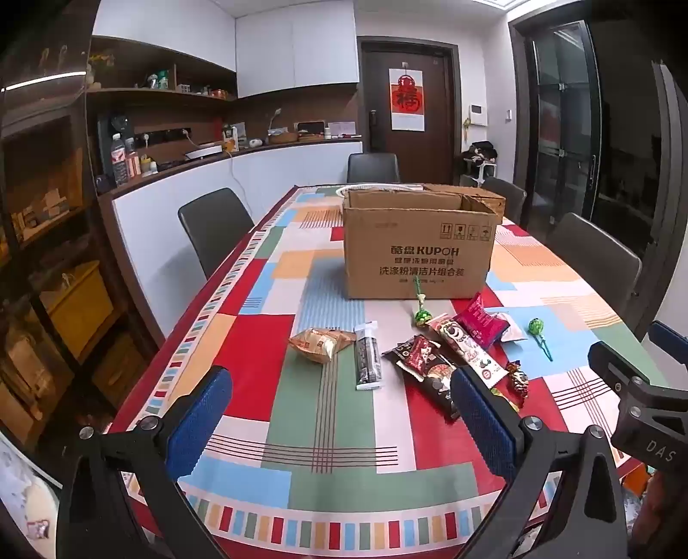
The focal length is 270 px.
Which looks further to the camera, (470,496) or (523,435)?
(470,496)

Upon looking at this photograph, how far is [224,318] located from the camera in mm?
401

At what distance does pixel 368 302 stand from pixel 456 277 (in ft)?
0.481

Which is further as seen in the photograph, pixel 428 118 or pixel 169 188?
pixel 428 118

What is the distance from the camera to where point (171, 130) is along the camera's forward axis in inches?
50.66

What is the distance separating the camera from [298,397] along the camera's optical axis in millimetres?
277

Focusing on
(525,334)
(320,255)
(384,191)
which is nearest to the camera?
(525,334)

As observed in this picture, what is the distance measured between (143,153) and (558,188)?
8.891 feet

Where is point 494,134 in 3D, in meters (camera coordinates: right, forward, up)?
(1.413, 1.819, 1.458)

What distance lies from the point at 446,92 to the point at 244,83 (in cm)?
188.8

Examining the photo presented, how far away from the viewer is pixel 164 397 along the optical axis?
0.861 ft

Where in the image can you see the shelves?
[52, 215]

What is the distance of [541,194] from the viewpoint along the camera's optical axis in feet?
4.892

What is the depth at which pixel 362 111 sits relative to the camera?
1.960m

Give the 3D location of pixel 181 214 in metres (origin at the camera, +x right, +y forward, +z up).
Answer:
(-0.558, 0.771, 0.271)

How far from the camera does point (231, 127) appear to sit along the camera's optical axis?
78.95 inches

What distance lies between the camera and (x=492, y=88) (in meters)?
1.583

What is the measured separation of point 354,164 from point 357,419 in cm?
186.2
